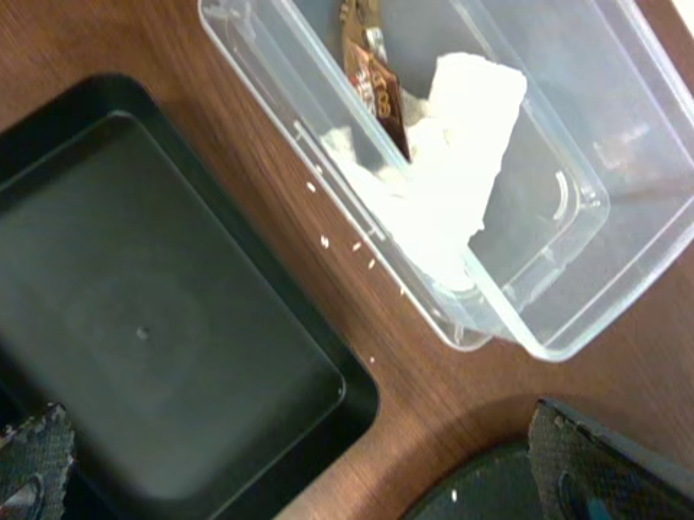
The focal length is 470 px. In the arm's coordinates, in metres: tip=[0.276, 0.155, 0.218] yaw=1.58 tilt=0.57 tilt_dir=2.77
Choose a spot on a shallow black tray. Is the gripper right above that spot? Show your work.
Shallow black tray: pixel (67, 279)
Where the gripper would land: (224, 333)
Offset right in the image ≈ -0.100 m
Offset up in the image ≈ 0.035 m
Image right, in the arm's axes = (cos(yaw), sin(yaw)) = (cos(1.58), sin(1.58)) = (-0.009, 1.000)
Image up, in the arm's axes = (-sin(yaw), cos(yaw)) = (-1.000, -0.009)
Move = offset right · image right + offset up · image up = -0.100 · (-0.009, 1.000) + 0.035 · (-1.000, -0.009) = (-0.034, -0.100) m
Goal = tip + move = (0.276, 0.155) + (-0.034, -0.100) = (0.242, 0.055) m
Length of the move = √((-0.034)² + (-0.100)²) = 0.106 m
Lined up (within 0.02 m)? 0.106 ≥ 0.02, so no
